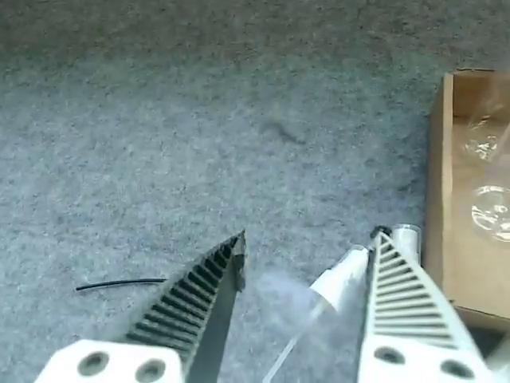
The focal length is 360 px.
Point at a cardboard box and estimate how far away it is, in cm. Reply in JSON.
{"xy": [468, 265], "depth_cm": 21.5}
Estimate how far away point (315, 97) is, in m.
0.293
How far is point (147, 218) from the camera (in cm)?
26.1
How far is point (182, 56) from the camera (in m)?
0.336
